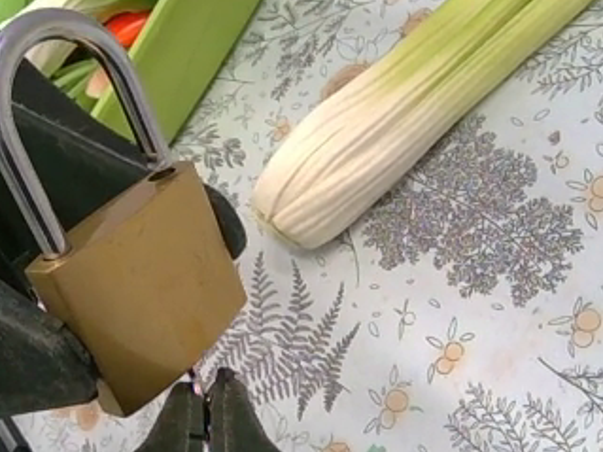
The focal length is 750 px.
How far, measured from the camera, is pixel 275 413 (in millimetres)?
405

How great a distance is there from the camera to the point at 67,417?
53.4 centimetres

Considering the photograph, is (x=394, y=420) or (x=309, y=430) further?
(x=309, y=430)

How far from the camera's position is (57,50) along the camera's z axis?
590mm

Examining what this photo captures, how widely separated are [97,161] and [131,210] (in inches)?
1.31

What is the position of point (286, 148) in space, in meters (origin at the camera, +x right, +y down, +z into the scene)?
(-0.009, -0.041, 0.411)

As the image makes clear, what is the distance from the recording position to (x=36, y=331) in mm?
115

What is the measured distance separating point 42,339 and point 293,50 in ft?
1.41

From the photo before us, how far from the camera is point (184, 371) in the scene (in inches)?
5.28

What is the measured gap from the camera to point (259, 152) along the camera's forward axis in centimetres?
50.0

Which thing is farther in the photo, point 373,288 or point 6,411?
point 373,288

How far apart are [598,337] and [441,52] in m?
0.16

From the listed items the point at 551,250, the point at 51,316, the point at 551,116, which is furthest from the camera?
the point at 551,116

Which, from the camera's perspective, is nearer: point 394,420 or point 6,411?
point 6,411

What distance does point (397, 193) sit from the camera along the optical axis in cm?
41.0

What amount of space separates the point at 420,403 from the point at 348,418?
0.04 meters

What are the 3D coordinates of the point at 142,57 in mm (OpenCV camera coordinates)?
(-107, -112, 502)

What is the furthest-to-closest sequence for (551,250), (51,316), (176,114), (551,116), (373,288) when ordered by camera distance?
(176,114) > (373,288) > (551,116) > (551,250) > (51,316)

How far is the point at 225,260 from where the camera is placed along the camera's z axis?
0.466 ft

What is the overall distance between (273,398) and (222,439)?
0.31 meters

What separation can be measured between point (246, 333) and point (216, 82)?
0.701 ft

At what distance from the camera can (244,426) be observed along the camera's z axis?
0.11 meters

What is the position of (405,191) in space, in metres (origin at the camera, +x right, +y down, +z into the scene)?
(0.054, -0.017, 0.407)
